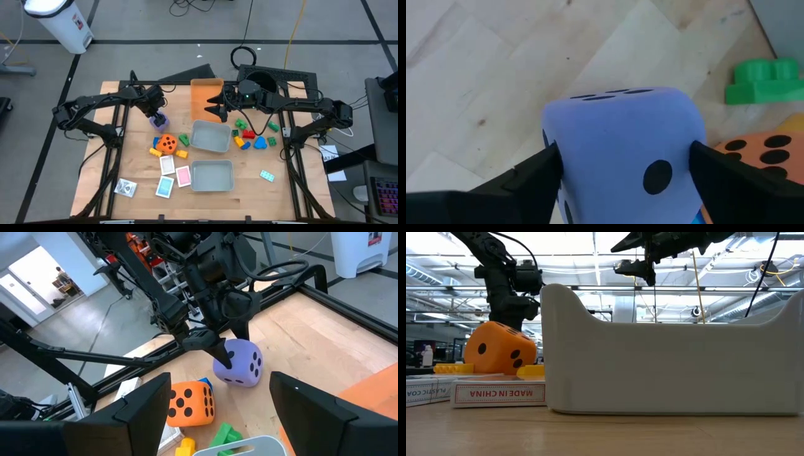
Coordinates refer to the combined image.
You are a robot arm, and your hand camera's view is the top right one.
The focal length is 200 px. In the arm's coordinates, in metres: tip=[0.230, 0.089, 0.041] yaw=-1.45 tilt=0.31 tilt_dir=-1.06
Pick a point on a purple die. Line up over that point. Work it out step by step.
Purple die: pixel (623, 149)
Going straight down, the gripper lands at: (625, 149)
Offset right in the picture ~ -0.009 m
Offset up in the picture ~ 0.009 m
Picture right, in the arm's axes = (cos(yaw), sin(yaw)) = (cos(-1.45), sin(-1.45)) = (0.121, -0.993)
Picture up, in the arm's axes = (-sin(yaw), cos(yaw)) = (0.993, 0.121)
Move = offset right * picture right + offset up * picture up = -0.009 * (0.121, -0.993) + 0.009 * (0.993, 0.121) = (0.008, 0.010) m
Goal = tip + move = (0.230, 0.089) + (0.008, 0.010) = (0.238, 0.099) m
Distance to move = sqrt(0.008**2 + 0.010**2) = 0.013 m
Lined up before the move (within 0.02 m)? 0.013 < 0.02, so yes
